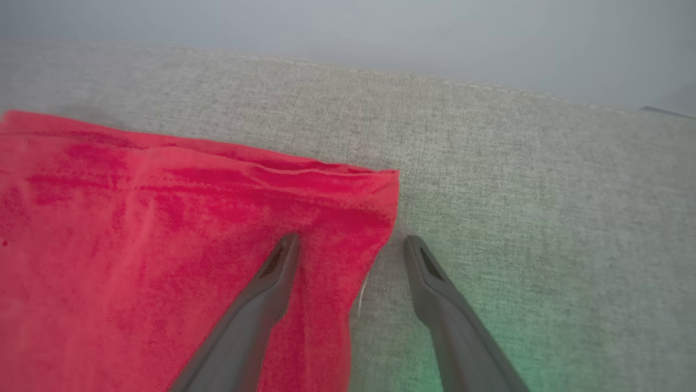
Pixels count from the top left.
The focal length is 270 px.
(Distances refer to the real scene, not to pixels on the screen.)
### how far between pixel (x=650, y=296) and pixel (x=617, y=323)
About 2 centimetres

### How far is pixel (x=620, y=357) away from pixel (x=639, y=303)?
About 2 centimetres

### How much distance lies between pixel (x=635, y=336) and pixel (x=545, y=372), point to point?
About 4 centimetres

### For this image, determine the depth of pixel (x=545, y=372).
About 10 centimetres

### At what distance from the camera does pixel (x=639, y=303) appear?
About 10 centimetres

